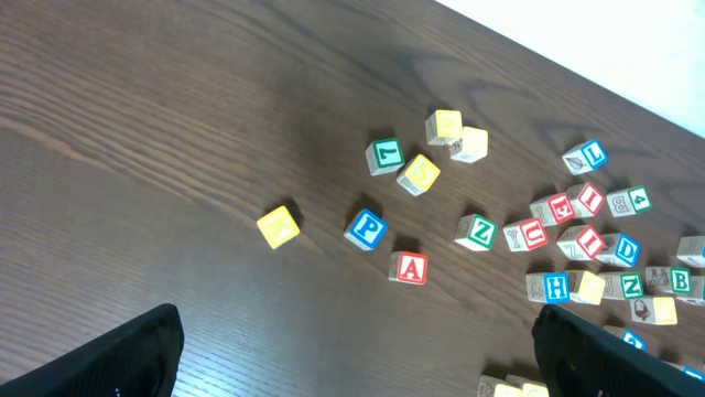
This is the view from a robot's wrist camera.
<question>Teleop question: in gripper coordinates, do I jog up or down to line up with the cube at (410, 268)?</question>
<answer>down</answer>
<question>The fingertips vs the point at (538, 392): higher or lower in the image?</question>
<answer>higher</answer>
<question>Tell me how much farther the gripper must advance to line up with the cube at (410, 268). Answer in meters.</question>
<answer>about 0.217 m</answer>
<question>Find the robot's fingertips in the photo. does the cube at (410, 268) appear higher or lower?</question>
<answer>higher</answer>
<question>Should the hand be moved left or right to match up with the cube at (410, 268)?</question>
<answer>right</answer>
